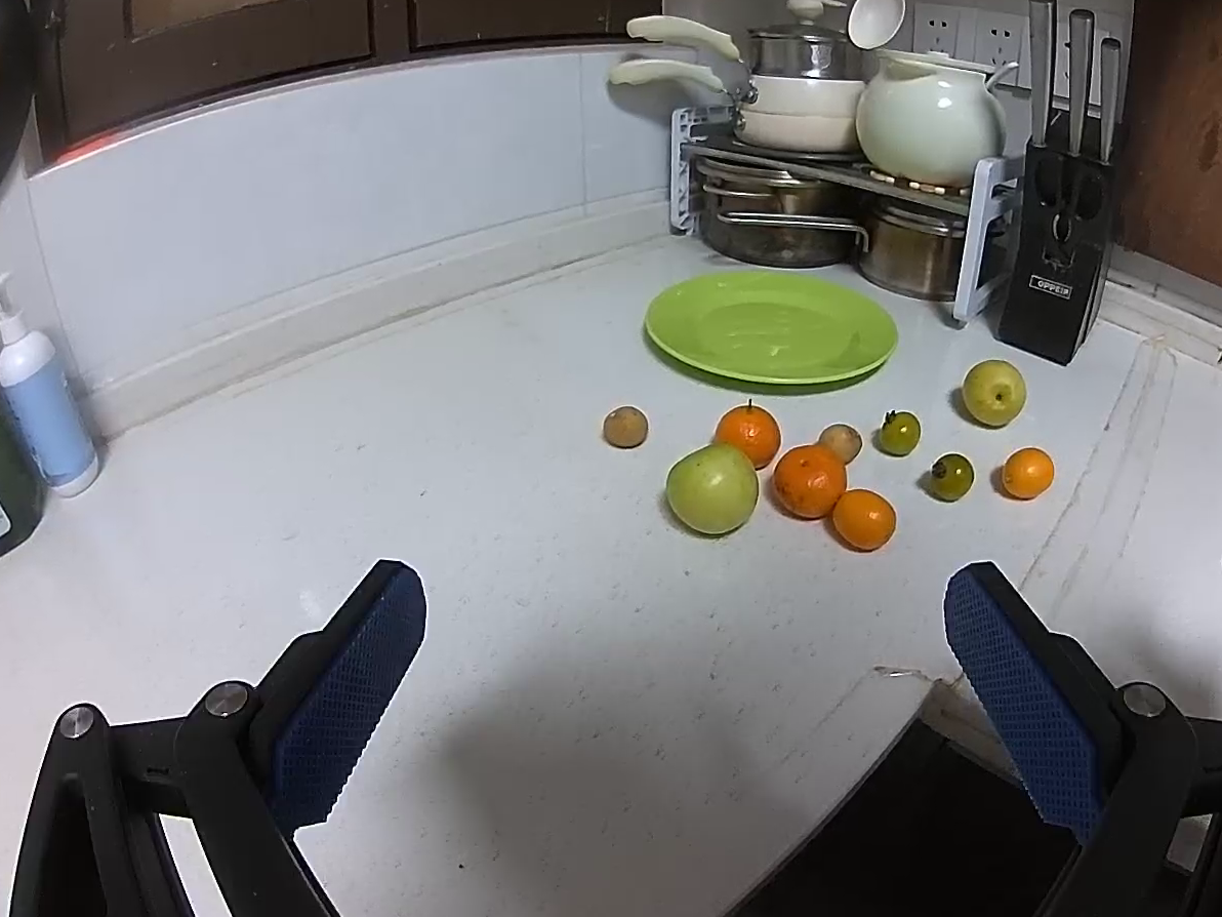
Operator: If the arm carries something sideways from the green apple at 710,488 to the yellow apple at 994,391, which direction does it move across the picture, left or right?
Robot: Right.
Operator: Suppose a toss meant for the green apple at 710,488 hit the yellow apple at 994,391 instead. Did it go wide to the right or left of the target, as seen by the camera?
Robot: Right.
